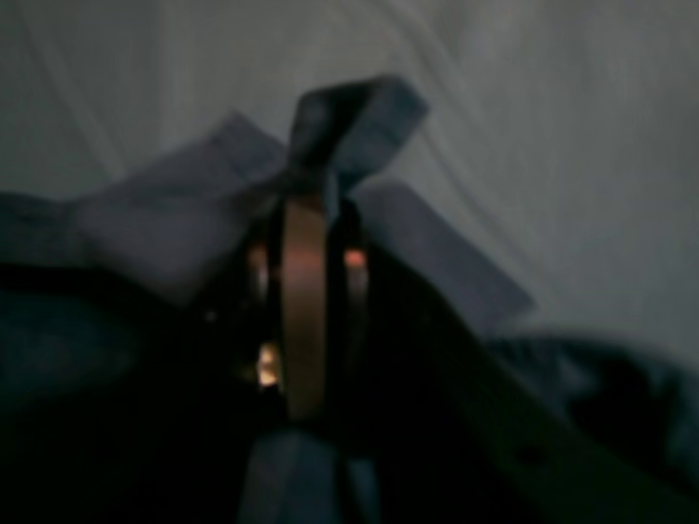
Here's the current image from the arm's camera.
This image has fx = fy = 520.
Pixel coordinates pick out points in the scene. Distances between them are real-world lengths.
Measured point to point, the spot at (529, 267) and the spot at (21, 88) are 28 cm apart.
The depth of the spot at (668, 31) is 19 cm.
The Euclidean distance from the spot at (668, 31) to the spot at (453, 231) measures 10 cm.
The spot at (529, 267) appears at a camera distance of 18 cm.
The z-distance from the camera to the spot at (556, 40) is 20 cm.
